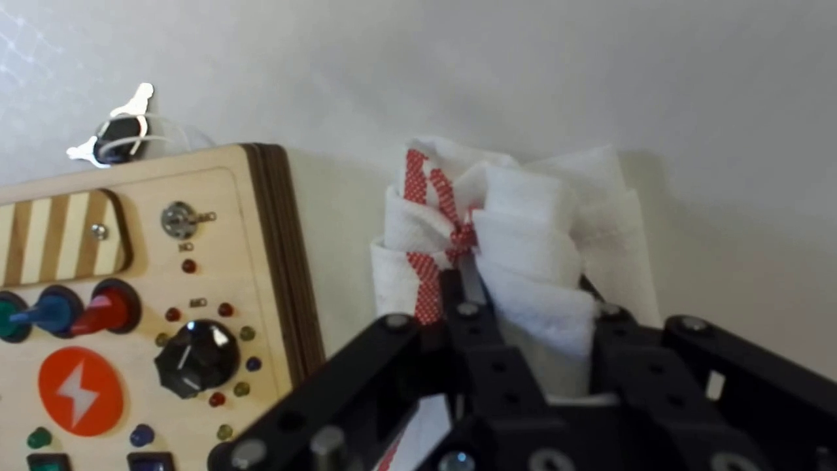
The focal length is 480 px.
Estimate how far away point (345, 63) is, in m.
0.185
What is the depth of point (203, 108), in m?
0.201
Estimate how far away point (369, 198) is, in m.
0.192
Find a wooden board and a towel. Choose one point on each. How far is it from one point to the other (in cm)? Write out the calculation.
Wooden board: pixel (231, 180), depth ≈ 17.3 cm
Towel: pixel (541, 216), depth ≈ 13.5 cm
Gap in the image plane ≈ 10.3 cm
Depth gap = 17.3 - 13.5 = 3.8 cm
Straight-line distance = √(gap in the image plane² + depth gap²) = √(10.3² + 3.8²) = 11.0 cm
